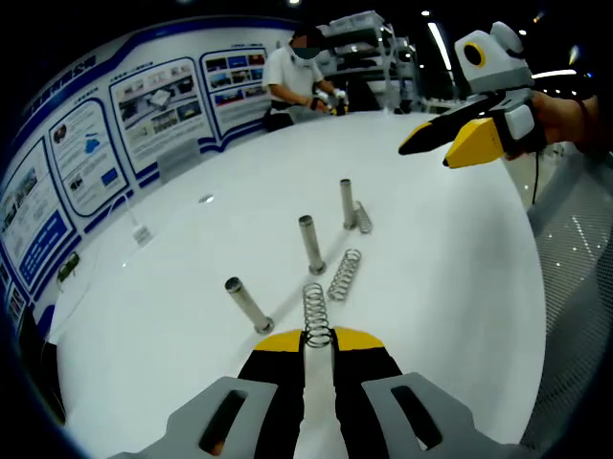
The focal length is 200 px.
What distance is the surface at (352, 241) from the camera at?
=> 0.217 m
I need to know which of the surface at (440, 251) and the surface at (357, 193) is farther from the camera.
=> the surface at (357, 193)
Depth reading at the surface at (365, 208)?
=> 0.263 m
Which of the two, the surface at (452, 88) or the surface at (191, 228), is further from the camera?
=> the surface at (452, 88)
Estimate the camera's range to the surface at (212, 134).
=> 1.841 m
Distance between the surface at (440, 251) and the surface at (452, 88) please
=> 5.993 m
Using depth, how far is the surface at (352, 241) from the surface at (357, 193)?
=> 0.111 m
